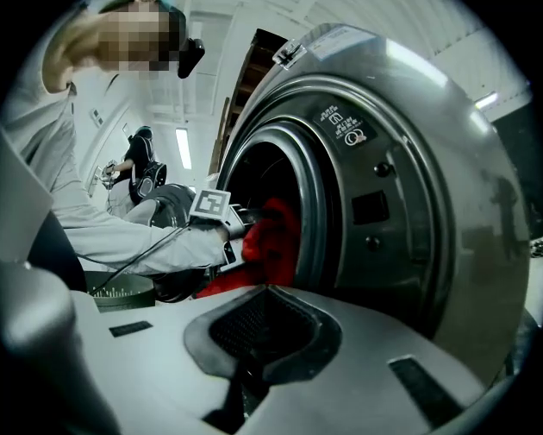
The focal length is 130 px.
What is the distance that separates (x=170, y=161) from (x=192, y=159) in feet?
1.926

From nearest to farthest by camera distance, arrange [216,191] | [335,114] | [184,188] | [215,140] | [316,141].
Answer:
[335,114] → [316,141] → [216,191] → [184,188] → [215,140]

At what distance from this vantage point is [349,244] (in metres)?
0.074

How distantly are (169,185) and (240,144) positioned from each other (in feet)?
1.252

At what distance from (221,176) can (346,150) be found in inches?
14.86

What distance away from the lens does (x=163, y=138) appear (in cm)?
179.3

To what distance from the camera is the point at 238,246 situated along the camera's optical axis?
0.718 ft

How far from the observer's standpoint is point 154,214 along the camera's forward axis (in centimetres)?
32.9

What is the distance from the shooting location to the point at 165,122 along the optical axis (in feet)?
4.801

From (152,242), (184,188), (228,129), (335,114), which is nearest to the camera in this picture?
(335,114)

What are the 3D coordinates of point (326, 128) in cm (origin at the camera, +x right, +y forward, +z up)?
(4.5, 9.2, 7.4)

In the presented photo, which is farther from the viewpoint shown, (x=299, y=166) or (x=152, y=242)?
(x=152, y=242)

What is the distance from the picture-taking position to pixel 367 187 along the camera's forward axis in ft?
0.215

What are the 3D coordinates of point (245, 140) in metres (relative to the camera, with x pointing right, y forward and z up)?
(-0.056, 0.255, 0.167)

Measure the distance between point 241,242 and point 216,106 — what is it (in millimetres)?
2176

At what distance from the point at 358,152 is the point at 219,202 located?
0.223m

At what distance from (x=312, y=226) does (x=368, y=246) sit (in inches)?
1.70

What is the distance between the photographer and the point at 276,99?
153 mm

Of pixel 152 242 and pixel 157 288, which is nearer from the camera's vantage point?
pixel 152 242

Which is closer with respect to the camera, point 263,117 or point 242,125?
point 263,117

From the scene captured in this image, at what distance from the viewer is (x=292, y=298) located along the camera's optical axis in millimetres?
82

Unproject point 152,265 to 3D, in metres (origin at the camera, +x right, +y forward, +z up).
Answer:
(-0.203, 0.168, -0.081)

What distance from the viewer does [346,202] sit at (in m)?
0.077
